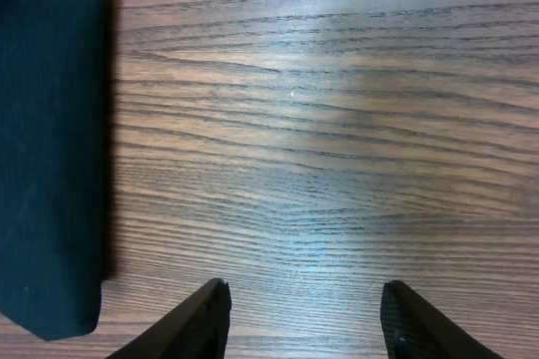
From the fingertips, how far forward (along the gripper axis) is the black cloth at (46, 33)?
Something like 73 millimetres.

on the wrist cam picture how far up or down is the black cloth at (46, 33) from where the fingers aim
I'd say 71 millimetres up.

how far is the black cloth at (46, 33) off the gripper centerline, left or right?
Roughly 107 millimetres to the left.

